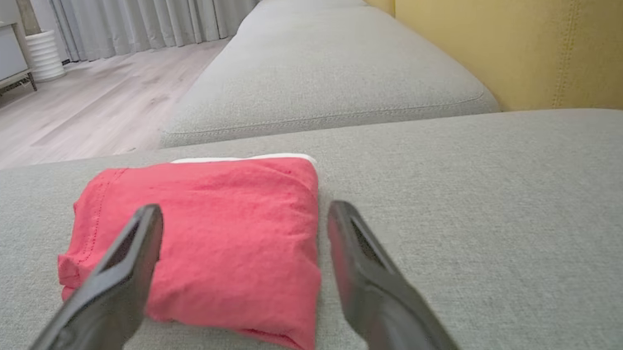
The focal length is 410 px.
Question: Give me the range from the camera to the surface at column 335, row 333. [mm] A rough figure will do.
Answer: 216

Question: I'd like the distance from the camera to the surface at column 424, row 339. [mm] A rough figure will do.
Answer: 70

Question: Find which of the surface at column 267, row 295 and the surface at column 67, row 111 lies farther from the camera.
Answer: surface at column 67, row 111

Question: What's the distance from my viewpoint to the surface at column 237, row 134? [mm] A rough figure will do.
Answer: 640

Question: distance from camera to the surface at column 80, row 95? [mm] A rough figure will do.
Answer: 2425

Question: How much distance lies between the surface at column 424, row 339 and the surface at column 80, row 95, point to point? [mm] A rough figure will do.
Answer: 2844

